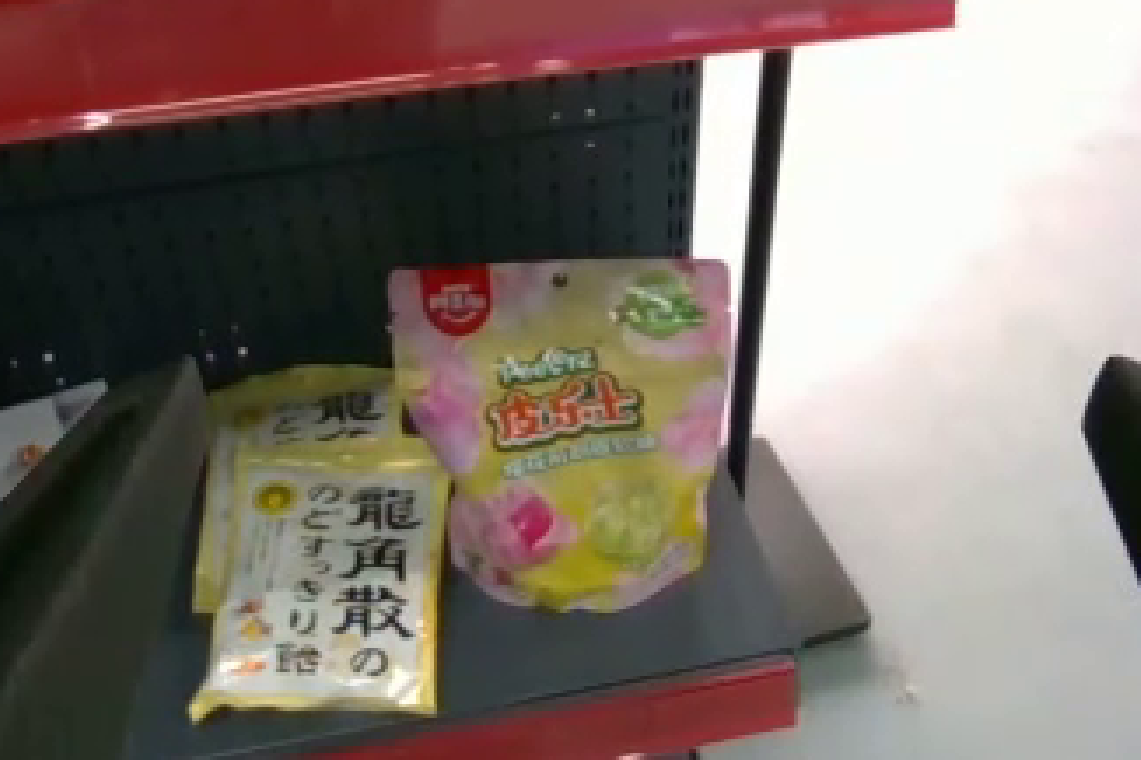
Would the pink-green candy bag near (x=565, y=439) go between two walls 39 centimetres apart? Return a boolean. true
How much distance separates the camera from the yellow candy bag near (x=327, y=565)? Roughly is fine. approx. 66 centimetres
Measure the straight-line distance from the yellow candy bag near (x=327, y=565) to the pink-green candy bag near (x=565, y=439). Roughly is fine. approx. 17 centimetres
